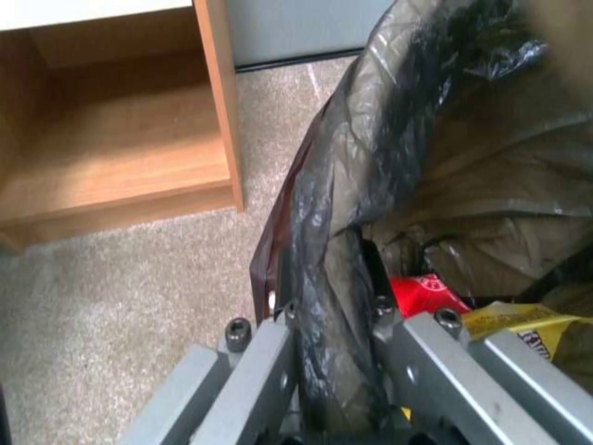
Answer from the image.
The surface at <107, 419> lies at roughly 405 mm from the camera.
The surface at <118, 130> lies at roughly 546 mm from the camera.
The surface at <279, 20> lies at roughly 666 mm from the camera.
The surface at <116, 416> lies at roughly 407 mm from the camera.
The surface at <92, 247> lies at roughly 522 mm from the camera.
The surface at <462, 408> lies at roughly 71 mm from the camera.
